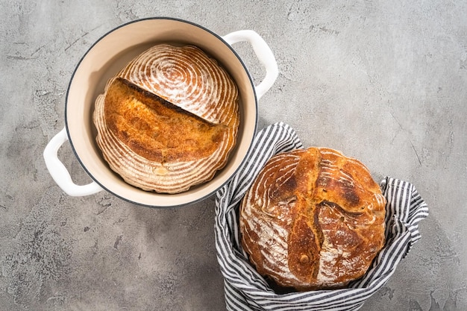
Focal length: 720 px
Give me the depth of the enameled cast iron dutch oven. Report lengths in cm. Roughly is fine. Format: JSON
=> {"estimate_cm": 101}
Is the round sourdough loaf at [168, 118] farther from the camera than the spot at [357, 12], or is it the other way around? Format: JSON
=> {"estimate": "spot at [357, 12]"}
By how much does the camera's distance to the spot at [203, 213] exceed its distance to the white pot handle at [261, 56] in cm? Roughly is fine. Format: JSON
=> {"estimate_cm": 20}
Guess how far the pot rim is from the lens. Report lengths in cm. Roughly is fine. Format: JSON
=> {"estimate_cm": 96}
How far into the scene is the spot at [195, 1], counting from the camera in cm? Roughly is fine. Format: JSON
=> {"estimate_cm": 117}
